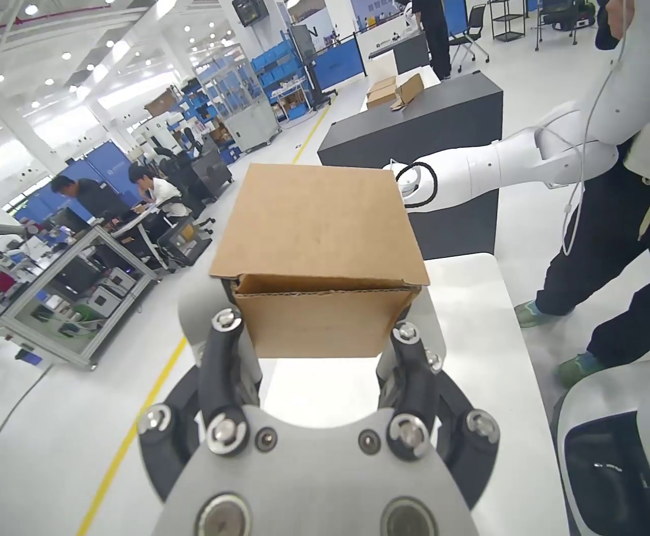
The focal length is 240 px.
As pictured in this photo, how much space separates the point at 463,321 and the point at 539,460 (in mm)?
279

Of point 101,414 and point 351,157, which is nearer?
point 351,157

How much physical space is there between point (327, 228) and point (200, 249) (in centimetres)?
321.4

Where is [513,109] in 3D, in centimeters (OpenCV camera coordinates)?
(210.2, -172.2, 241.2)

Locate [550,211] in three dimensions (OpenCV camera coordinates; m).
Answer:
(1.457, -0.369, 1.425)

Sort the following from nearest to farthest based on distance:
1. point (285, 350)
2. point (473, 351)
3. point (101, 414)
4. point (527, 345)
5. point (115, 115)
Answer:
1. point (285, 350)
2. point (473, 351)
3. point (527, 345)
4. point (101, 414)
5. point (115, 115)

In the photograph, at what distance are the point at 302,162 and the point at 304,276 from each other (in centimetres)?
398.9

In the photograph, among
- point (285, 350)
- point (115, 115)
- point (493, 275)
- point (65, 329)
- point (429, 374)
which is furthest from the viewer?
point (115, 115)

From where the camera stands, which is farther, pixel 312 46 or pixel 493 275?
pixel 312 46

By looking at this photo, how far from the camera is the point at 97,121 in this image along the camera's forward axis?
5.017 m

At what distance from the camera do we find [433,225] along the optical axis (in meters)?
1.233

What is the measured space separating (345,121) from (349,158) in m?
0.328

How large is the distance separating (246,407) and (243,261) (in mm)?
49

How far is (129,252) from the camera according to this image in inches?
103.35

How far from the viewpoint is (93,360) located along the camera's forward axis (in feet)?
7.577

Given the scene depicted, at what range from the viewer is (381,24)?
455.7 cm

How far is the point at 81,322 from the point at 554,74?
5.963 m

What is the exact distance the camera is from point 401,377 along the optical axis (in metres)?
0.079

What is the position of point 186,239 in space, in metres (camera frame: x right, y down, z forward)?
(-1.549, -0.372, 2.851)

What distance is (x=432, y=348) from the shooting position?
3.53 inches

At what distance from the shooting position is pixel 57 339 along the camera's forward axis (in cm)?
203.8

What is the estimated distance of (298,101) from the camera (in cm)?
572.0

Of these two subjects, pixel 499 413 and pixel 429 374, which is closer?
pixel 429 374
